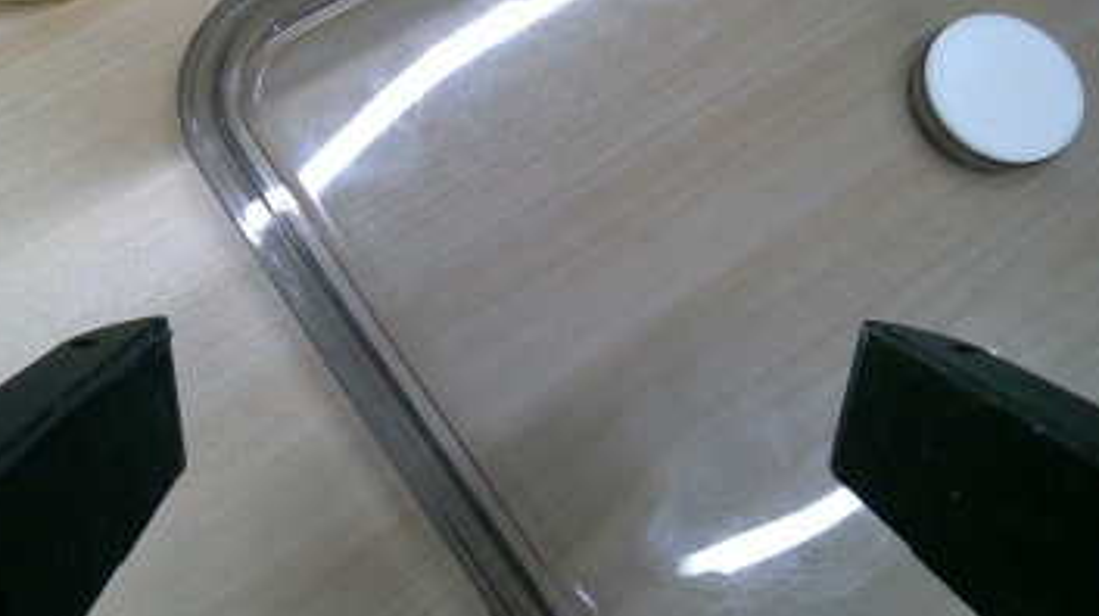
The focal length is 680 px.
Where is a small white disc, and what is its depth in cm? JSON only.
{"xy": [1000, 88], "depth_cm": 14.5}
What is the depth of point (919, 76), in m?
0.146
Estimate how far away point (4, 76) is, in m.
0.135
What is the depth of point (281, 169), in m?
0.136
